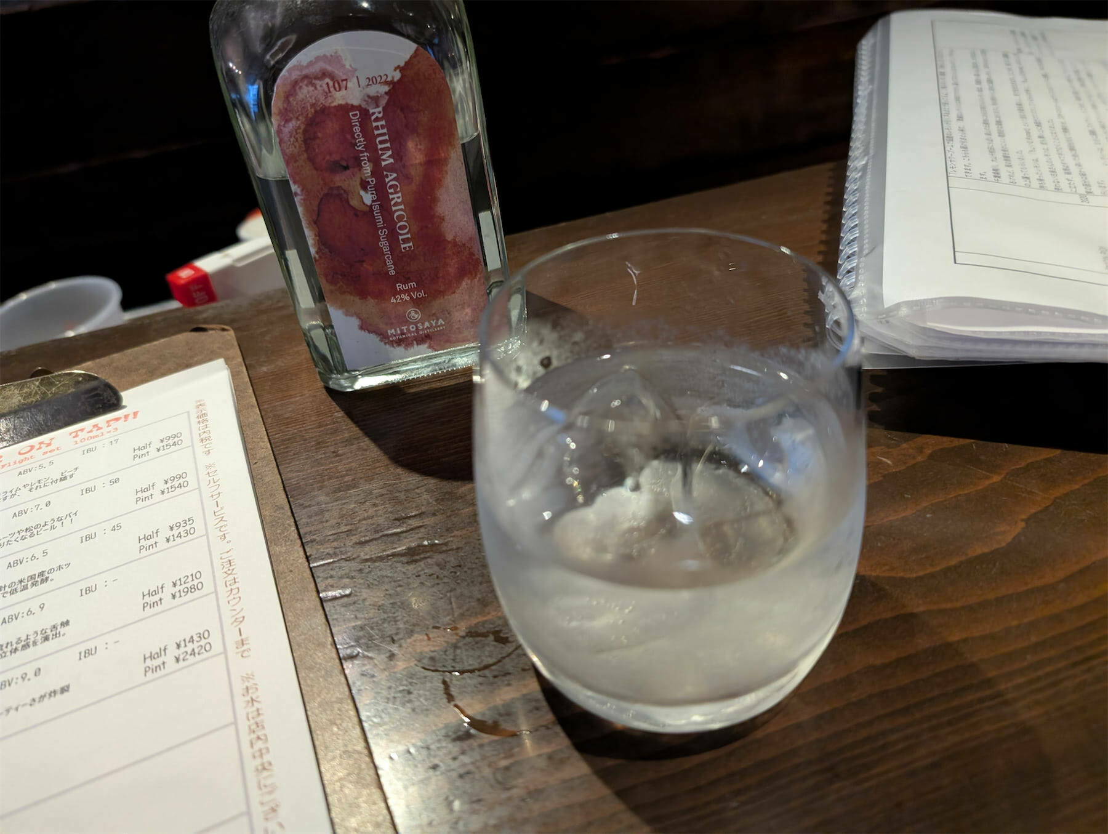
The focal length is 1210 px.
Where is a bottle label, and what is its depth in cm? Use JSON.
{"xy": [382, 194], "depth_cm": 34.7}
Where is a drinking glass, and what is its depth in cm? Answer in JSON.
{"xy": [673, 472], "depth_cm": 26.2}
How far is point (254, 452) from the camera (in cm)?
34.7
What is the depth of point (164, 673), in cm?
27.7
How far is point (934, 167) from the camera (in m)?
0.401
